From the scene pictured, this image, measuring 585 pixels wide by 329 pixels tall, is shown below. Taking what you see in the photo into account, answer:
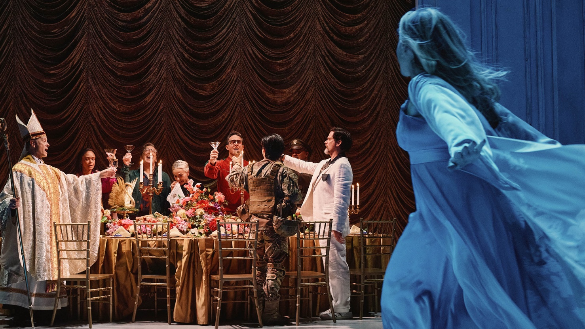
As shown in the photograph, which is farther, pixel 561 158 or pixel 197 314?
pixel 197 314

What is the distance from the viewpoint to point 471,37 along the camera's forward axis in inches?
203

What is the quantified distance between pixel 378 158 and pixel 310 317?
3.68m

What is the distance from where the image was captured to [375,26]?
33.1ft

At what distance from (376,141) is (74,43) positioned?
4.41 metres

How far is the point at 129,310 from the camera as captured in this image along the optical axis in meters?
6.65

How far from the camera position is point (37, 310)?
6.42 m

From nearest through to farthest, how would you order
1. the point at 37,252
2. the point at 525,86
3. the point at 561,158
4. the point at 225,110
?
the point at 561,158, the point at 525,86, the point at 37,252, the point at 225,110

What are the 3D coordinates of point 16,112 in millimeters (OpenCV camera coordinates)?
(-3747, -711, 9546)

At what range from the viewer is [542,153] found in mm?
2463

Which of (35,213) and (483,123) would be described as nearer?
(483,123)

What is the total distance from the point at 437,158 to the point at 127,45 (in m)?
8.16

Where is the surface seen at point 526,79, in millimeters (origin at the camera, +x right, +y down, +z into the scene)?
(1666, -606, 5155)

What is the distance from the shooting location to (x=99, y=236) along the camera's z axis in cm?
658

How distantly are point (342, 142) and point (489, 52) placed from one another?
2.18m

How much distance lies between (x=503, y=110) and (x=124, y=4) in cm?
812

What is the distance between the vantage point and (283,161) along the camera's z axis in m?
7.68

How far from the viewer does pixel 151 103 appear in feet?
32.7

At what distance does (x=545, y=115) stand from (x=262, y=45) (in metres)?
5.54

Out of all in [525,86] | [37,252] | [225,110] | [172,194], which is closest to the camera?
[525,86]

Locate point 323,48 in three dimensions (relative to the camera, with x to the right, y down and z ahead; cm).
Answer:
(43, -164, 1008)

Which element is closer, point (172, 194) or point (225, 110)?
point (172, 194)

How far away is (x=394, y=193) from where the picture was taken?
10.1m
